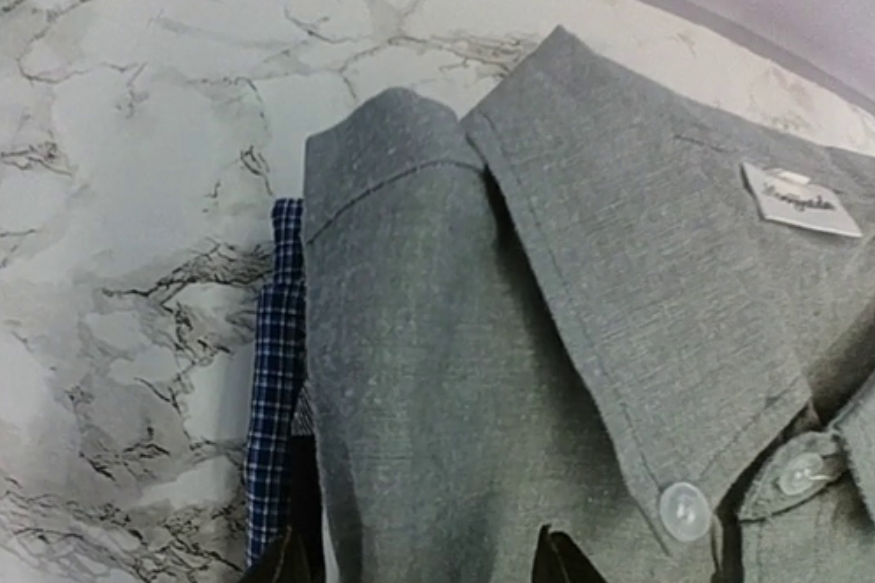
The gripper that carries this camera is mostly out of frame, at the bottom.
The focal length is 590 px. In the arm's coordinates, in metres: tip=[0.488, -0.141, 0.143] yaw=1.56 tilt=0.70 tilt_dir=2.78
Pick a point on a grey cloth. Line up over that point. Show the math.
Grey cloth: pixel (566, 323)
Spot straight below the gripper: (418, 561)
Error right in the picture ~ 0.028 m
Error up in the picture ~ 0.042 m
Picture right, in the arm's axes = (cos(yaw), sin(yaw)) = (cos(1.56), sin(1.56)) = (0.011, 1.000)
Picture up, in the arm's axes = (-sin(yaw), cos(yaw)) = (-1.000, 0.011)
Move = error right * picture right + error up * picture up = 0.028 * (0.011, 1.000) + 0.042 * (-1.000, 0.011) = (-0.042, 0.028) m
Target = tip + move = (0.488, -0.141) + (-0.042, 0.028) = (0.446, -0.113) m
Length of the move = sqrt((-0.042)**2 + 0.028**2) = 0.050 m
Already lined up (within 0.02 m)? 0.050 >= 0.02, so no
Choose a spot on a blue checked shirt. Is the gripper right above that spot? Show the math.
Blue checked shirt: pixel (282, 309)
Spot straight below the gripper: (418, 561)
Error right in the picture ~ -0.021 m
Error up in the picture ~ 0.053 m
Picture right, in the arm's axes = (cos(yaw), sin(yaw)) = (cos(1.56), sin(1.56)) = (0.011, 1.000)
Picture up, in the arm's axes = (-sin(yaw), cos(yaw)) = (-1.000, 0.011)
Move = error right * picture right + error up * picture up = -0.021 * (0.011, 1.000) + 0.053 * (-1.000, 0.011) = (-0.053, -0.020) m
Target = tip + move = (0.488, -0.141) + (-0.053, -0.020) = (0.435, -0.161) m
Length of the move = sqrt((-0.053)**2 + (-0.020)**2) = 0.057 m
Lined up (within 0.02 m)? 0.057 >= 0.02, so no
